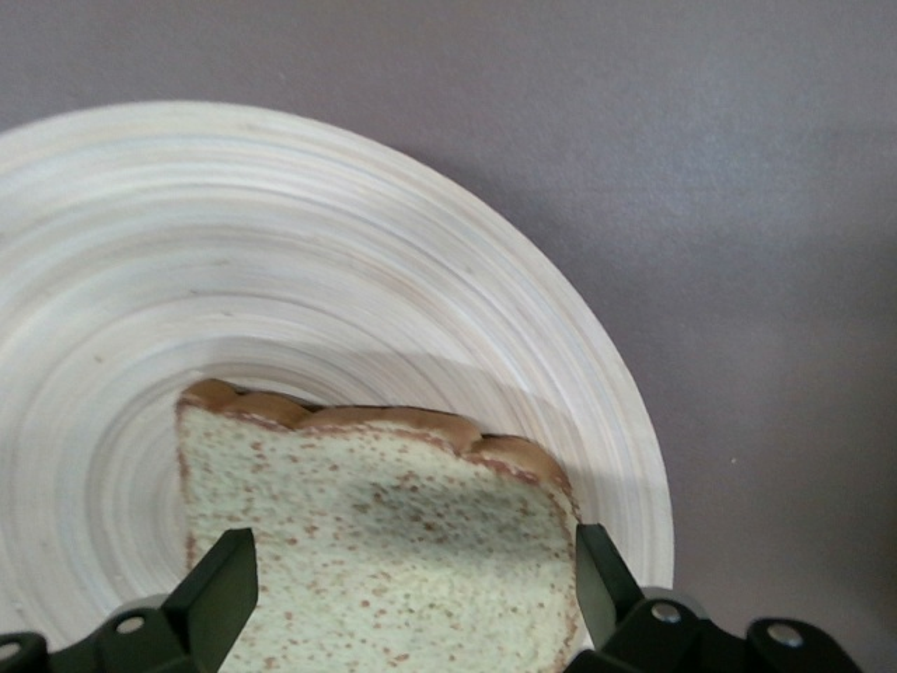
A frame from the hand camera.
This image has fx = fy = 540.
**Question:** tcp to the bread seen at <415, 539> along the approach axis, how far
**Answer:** Something like 1.9 cm.

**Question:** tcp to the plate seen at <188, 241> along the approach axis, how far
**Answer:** Something like 2.0 cm.

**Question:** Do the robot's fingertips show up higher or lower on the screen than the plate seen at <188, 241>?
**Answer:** In the picture, the robot's fingertips appear lower than the plate seen at <188, 241>.

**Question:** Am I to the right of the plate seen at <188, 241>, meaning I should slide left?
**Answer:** yes

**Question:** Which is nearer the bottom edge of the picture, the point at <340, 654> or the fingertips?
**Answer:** The point at <340, 654> is closer to the bottom edge than the fingertips.

